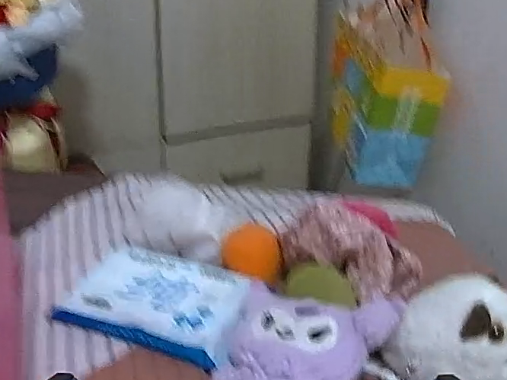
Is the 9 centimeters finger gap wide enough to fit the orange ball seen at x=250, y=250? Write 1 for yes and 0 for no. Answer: 1
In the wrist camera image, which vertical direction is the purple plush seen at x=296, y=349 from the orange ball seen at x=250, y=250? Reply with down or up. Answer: down
